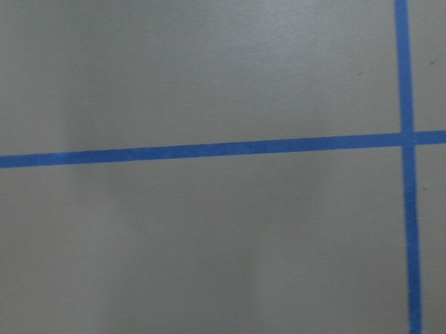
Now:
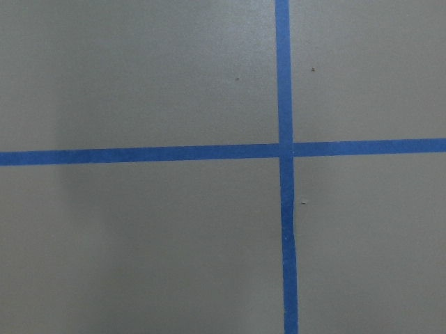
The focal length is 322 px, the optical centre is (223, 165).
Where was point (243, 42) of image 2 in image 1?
[365, 40]
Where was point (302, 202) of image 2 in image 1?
[425, 188]
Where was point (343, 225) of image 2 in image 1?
out of view
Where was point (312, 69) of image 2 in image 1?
[431, 63]
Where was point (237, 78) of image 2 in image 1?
[359, 73]
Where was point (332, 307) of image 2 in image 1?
out of view
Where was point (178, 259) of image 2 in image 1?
[306, 242]
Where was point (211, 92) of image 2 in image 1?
[335, 87]
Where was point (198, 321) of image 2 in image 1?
[326, 299]
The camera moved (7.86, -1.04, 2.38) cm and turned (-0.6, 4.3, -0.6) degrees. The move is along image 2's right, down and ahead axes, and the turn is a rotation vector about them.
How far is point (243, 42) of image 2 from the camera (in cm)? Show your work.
Match in image 1: (365, 40)
Lens distortion: small
With the camera's turn undone = (365, 40) rotated by (0.6, -4.3, 0.6) degrees = (339, 41)
Shift in x = 339 - 243 = 96 px
Pixels from centre = 339 - 223 = 116 px
Depth = (focal length · move right - pixels from centre · move ahead) / shift = (322 · 7.86 - 116 · 2.38) / 96 = (2530.92 - 276.08) / 96 = 2254.84 / 96 = 23.5 cm
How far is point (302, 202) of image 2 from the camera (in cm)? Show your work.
Match in image 1: (425, 188)
Lens distortion: small
With the camera's turn undone = (425, 188) rotated by (0.6, -4.3, 0.6) degrees = (392, 186)
Shift in x = 392 - 302 = 90 px
Pixels from centre = 392 - 223 = 169 px
Depth = (focal length · move right - pixels from centre · move ahead) / shift = (322 · 7.86 - 169 · 2.38) / 90 = (2530.92 - 402.22) / 90 = 2128.7 / 90 = 23.7 cm
